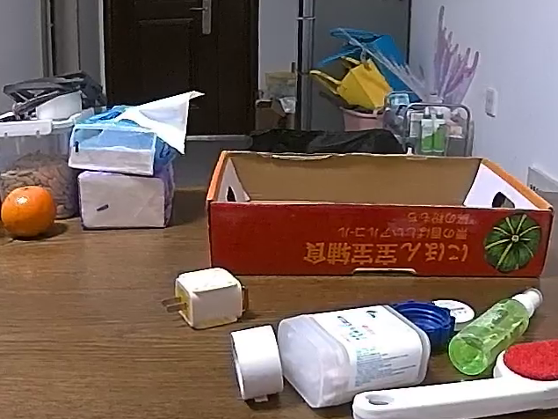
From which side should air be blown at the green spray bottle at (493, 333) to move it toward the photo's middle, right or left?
Right

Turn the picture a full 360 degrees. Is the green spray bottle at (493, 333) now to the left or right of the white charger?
Right

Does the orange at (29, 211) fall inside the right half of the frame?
No

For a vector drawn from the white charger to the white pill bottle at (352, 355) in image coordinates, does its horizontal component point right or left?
Right

